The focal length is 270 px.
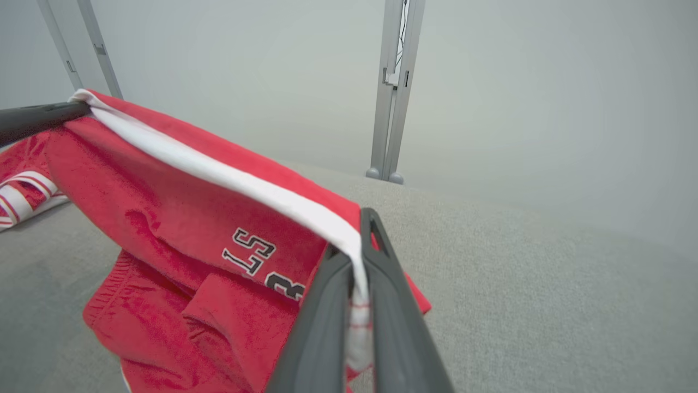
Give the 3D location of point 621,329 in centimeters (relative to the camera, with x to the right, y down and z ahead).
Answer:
(25.4, 12.5, 24.0)

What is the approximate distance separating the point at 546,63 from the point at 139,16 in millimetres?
1077

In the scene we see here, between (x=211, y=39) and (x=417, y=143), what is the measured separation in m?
0.630

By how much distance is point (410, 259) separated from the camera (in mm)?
295

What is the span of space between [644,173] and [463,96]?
409 mm

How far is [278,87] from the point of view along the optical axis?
2.406 ft

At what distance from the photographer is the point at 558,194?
2.049 feet

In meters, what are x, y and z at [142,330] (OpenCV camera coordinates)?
(-0.164, 0.106, 0.207)

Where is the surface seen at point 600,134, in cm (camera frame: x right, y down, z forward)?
(51.4, -12.7, 53.8)

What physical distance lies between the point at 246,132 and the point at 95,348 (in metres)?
0.727

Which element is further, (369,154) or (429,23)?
(369,154)

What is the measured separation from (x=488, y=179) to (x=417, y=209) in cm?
37.8

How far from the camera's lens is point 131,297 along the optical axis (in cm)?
22.4

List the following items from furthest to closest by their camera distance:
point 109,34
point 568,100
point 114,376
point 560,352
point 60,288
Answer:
point 109,34 → point 568,100 → point 60,288 → point 560,352 → point 114,376

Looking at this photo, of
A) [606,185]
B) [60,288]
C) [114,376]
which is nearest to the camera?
[114,376]

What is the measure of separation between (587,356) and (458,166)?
1.661 feet

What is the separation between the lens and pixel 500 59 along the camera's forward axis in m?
0.537

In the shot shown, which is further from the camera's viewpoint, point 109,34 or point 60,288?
point 109,34

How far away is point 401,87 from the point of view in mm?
631

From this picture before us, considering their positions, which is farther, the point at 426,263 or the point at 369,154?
the point at 369,154

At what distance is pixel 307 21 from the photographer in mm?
625

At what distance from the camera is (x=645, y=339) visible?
9.15 inches

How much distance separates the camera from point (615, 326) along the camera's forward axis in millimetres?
242
